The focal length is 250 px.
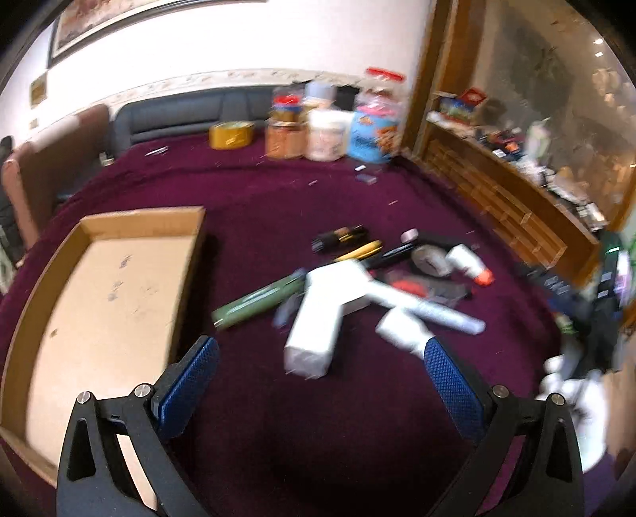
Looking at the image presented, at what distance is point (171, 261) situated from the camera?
0.228m

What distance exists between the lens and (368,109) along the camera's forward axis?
0.387m

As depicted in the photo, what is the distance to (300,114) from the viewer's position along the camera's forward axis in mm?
403

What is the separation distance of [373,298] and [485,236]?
29.3 cm

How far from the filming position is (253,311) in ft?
0.639

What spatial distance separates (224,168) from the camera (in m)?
0.404

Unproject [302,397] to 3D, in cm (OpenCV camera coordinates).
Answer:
(-1.2, 9.3, 16.0)

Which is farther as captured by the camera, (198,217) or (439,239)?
(439,239)

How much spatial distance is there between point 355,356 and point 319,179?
1.039ft

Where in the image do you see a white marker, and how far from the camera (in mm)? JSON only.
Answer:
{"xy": [429, 308], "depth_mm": 205}

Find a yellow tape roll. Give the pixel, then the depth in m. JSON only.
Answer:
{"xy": [233, 135], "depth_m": 0.474}

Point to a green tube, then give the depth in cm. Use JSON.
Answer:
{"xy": [258, 298], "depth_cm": 19.8}

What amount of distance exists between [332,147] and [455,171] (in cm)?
87.9

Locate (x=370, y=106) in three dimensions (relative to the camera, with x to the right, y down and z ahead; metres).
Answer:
(0.097, -0.309, 0.383)

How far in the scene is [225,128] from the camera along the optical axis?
1.544 feet

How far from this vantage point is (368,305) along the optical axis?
225 millimetres

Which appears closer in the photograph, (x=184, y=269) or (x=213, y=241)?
(x=184, y=269)

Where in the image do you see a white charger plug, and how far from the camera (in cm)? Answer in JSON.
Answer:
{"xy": [318, 326], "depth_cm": 16.9}

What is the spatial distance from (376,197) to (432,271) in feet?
0.620

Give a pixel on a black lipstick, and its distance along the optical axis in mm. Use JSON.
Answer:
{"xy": [338, 239], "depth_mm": 269}

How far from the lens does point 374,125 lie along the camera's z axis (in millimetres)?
398

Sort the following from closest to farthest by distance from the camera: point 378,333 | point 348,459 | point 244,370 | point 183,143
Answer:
point 348,459 → point 244,370 → point 378,333 → point 183,143

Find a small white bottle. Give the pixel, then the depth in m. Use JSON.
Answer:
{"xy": [402, 330], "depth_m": 0.189}
